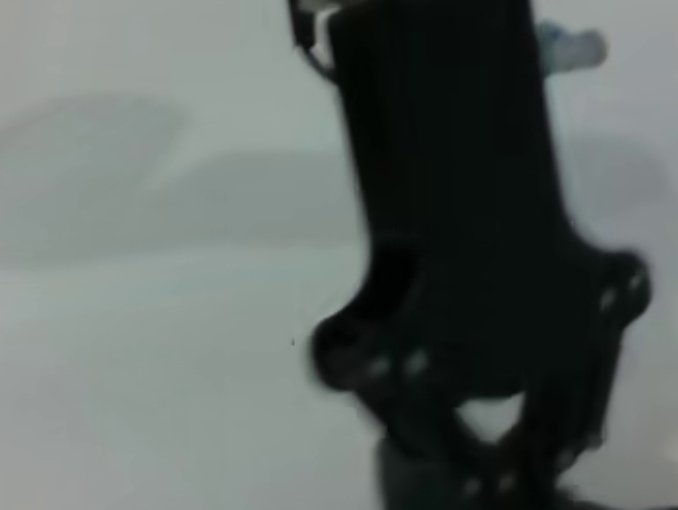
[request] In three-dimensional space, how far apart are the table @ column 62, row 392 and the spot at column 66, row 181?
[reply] 12.3 cm.
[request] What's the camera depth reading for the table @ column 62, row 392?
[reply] 39.5 cm.
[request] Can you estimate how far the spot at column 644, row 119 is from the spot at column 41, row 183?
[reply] 25.3 cm.
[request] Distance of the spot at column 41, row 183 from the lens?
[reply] 48.9 cm.
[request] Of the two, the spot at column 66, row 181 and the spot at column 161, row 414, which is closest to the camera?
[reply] The spot at column 161, row 414.
